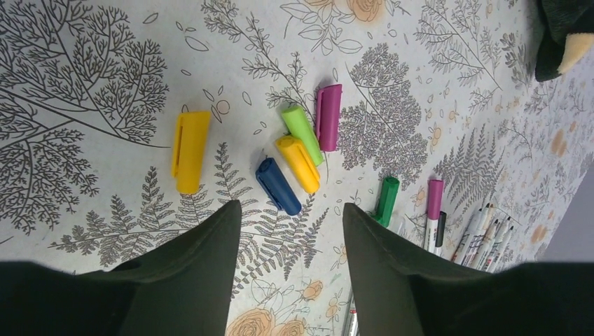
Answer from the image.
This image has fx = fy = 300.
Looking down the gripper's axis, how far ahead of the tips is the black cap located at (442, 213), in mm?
Approx. 80 millimetres
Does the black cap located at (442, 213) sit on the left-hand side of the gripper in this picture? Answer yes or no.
No
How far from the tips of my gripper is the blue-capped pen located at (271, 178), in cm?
Approx. 3.1 centimetres
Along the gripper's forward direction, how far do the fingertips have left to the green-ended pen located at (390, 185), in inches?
Approx. 2.5 inches
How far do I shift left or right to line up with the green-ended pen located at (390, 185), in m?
Right: 0.075 metres
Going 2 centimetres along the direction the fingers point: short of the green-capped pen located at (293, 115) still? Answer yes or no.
Yes
